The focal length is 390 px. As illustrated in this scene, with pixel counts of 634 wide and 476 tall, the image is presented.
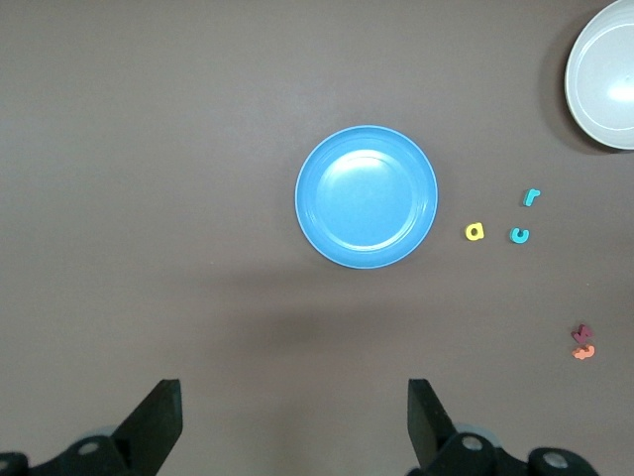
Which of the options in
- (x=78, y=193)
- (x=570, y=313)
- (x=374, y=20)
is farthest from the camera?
(x=570, y=313)

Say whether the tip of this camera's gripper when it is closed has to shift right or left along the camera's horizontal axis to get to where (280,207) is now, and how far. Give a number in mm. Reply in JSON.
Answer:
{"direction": "left", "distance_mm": 46}

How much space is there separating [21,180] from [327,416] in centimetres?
57.5

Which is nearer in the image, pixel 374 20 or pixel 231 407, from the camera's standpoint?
pixel 374 20

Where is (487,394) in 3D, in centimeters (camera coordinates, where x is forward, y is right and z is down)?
(60.5, 26.6, 24.1)

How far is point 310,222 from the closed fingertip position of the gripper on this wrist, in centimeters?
38.8

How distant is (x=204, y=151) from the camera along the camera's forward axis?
1.779ft

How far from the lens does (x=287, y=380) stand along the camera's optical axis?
23.52 inches

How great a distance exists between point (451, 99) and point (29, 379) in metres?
0.76

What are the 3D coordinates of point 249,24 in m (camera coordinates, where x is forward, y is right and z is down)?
(0.516, -0.096, -0.295)

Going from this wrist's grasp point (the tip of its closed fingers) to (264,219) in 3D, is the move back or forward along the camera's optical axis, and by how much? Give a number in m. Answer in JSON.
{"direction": "forward", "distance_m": 0.394}

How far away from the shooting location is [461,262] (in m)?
0.57

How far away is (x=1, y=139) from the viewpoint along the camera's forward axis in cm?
53.7

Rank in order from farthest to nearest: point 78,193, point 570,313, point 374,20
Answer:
point 570,313 > point 78,193 > point 374,20

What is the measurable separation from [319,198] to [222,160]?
0.487 feet

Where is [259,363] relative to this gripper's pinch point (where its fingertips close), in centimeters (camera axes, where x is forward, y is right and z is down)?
(42.9, -8.4, 12.5)

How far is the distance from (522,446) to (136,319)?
0.65 metres

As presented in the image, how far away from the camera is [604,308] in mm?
585

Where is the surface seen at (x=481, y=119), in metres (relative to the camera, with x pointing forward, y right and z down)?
(0.540, 0.229, -0.174)

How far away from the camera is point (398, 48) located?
20.59 inches

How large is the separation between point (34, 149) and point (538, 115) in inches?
28.23

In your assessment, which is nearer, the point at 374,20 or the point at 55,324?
the point at 374,20

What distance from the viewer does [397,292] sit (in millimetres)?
578

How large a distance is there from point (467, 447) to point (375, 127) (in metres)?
0.47

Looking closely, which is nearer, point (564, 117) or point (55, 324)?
point (564, 117)

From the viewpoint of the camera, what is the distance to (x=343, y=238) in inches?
21.84

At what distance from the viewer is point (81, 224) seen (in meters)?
0.56
